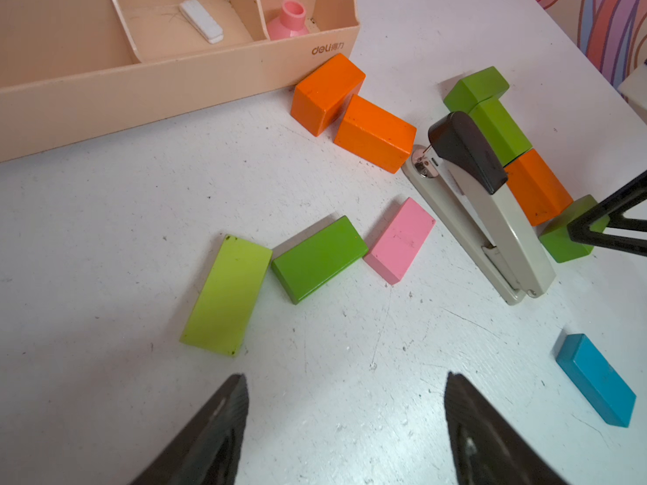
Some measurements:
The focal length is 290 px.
Question for the scene: gripper goes 10 centimetres ahead in its facing direction — is the lime brick at [565, 250] still beyond it?
yes
How far laterally do the gripper fingers have to travel to be aligned with the lime brick at [565, 250]? (in cm)
right 20.2 centimetres
Give the straight-line distance between the green block at [306, 267] and the tool tip. (in cm)
9.5 centimetres
Let me know if the orange brick at [323, 94] or the pink block at [396, 248] is nearer to the fingertips.
the pink block
